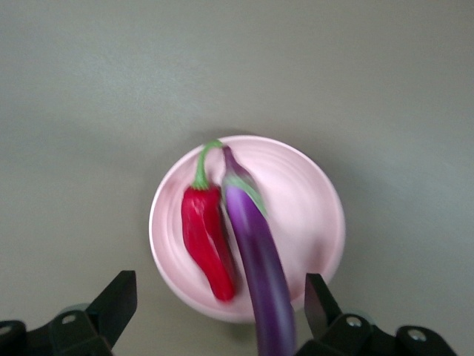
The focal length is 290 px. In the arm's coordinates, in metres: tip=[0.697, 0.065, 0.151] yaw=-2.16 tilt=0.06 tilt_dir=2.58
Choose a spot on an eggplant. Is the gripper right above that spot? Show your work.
Eggplant: pixel (261, 259)
Going straight down, the gripper lands at: (229, 220)
Offset right in the picture: about 0.031 m
Offset up in the picture: about -0.028 m
Picture right, in the arm's axes = (cos(yaw), sin(yaw)) = (cos(-2.16), sin(-2.16)) = (-0.556, -0.831)
Picture up, in the arm's axes = (-sin(yaw), cos(yaw)) = (0.831, -0.556)
Move = offset right * picture right + offset up * picture up = 0.031 * (-0.556, -0.831) + (-0.028) * (0.831, -0.556) = (-0.041, -0.010) m
Target = tip + move = (0.697, 0.065) + (-0.041, -0.010) = (0.656, 0.055) m
Length of the move = sqrt((-0.041)^2 + (-0.010)^2) = 0.042 m
Lined up (within 0.02 m)? 0.042 >= 0.02, so no
